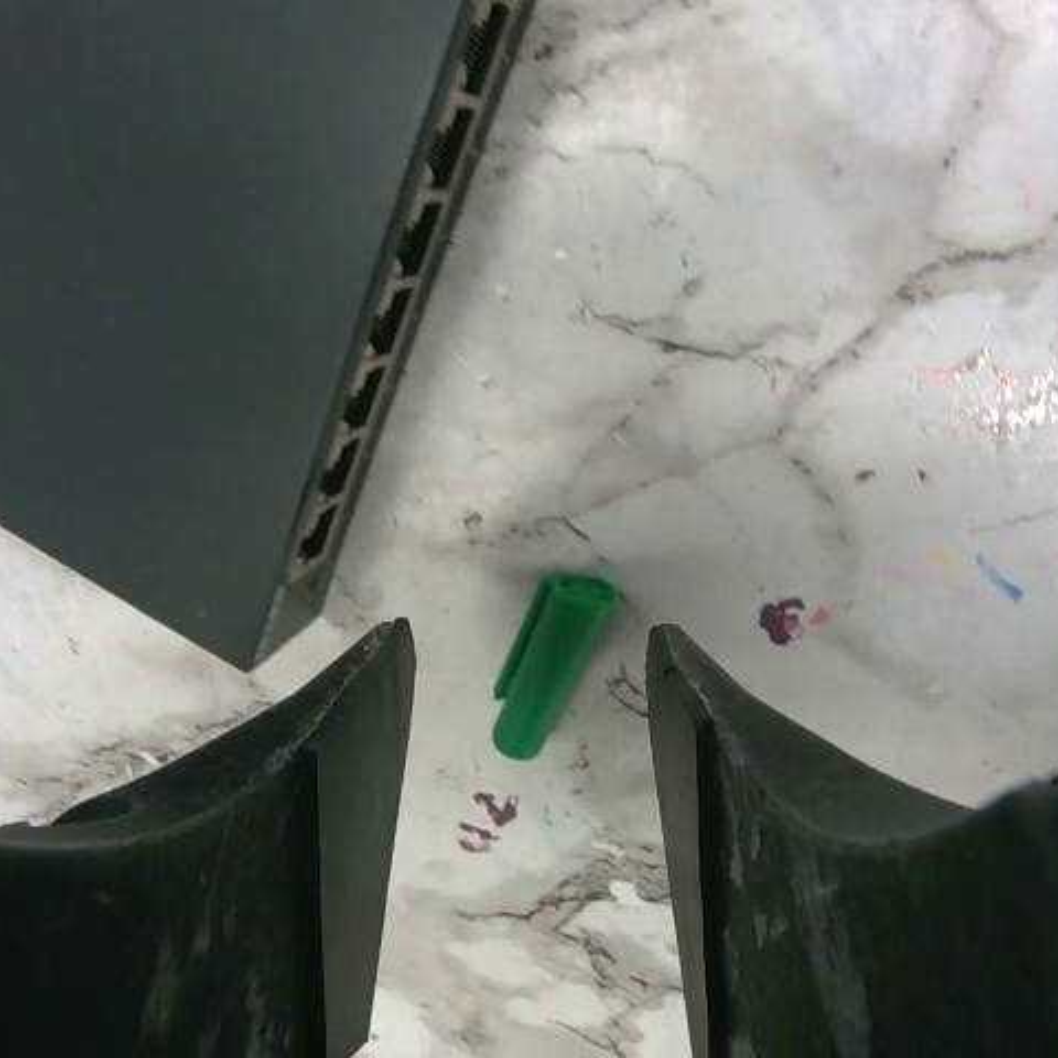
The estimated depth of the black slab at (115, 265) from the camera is 14 cm.
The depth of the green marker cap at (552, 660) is 16 cm.
